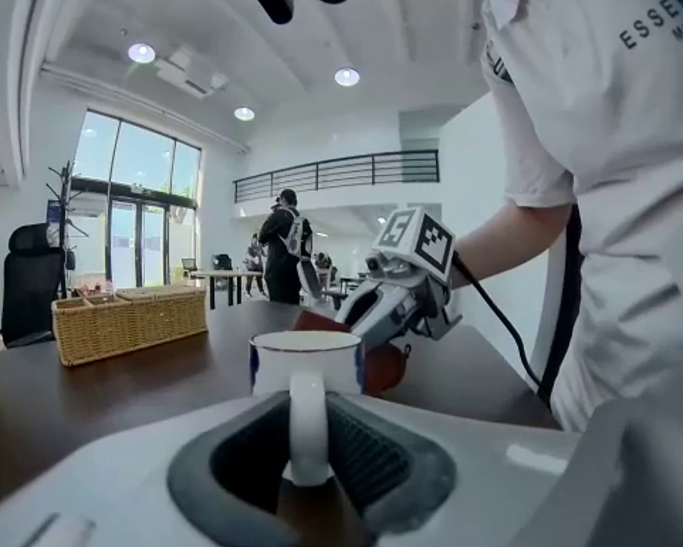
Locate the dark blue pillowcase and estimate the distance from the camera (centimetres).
not in this picture

Depth reading at the cloth? In centimetres, please. Leave out the unit.
23.4

Is point 374,378 at a shallower depth than point 138,220? Return a boolean.
true

Along the viewing direction, how far away is point 422,149? In centimetres, please. Leave out the unit.
438.6

Locate a mug with one point.
307,361

